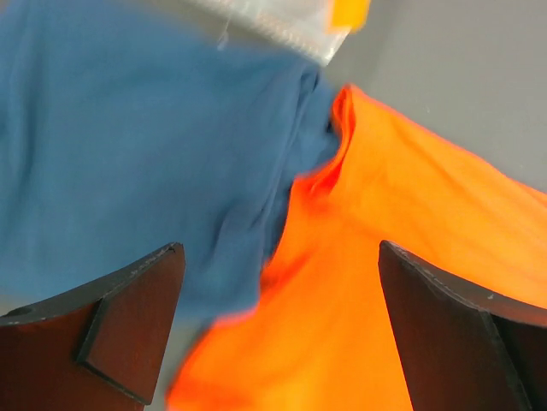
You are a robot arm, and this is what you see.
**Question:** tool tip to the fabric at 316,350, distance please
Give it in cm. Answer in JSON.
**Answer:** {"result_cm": 14.7}

